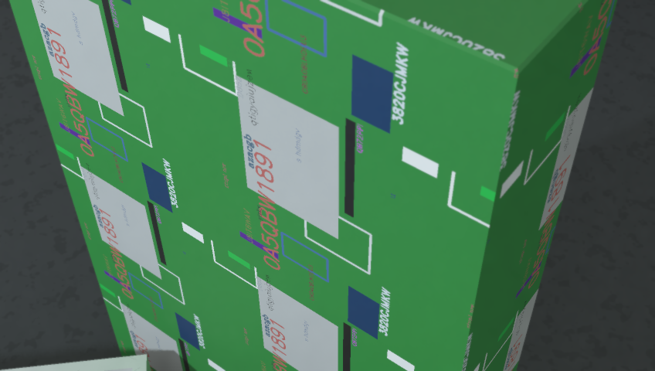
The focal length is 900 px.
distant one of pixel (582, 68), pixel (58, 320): pixel (58, 320)
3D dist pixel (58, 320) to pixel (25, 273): 0.042 metres
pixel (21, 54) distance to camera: 0.666 metres
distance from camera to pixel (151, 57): 0.266 metres
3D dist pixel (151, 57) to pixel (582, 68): 0.124 metres
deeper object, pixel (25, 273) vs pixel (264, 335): pixel (25, 273)
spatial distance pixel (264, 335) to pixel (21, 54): 0.418 metres
